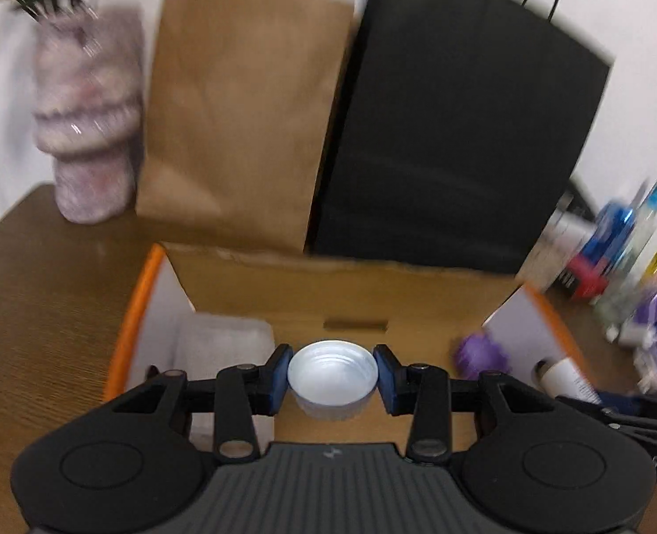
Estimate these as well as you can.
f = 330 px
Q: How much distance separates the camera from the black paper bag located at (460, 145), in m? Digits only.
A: 0.268
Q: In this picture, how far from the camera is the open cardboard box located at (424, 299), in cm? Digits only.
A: 27.7
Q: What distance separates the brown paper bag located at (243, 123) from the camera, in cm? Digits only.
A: 28.6
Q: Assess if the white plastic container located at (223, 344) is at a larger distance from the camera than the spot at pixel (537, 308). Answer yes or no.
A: No
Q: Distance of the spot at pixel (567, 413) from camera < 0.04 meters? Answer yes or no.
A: No
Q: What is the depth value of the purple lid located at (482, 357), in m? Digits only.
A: 0.258
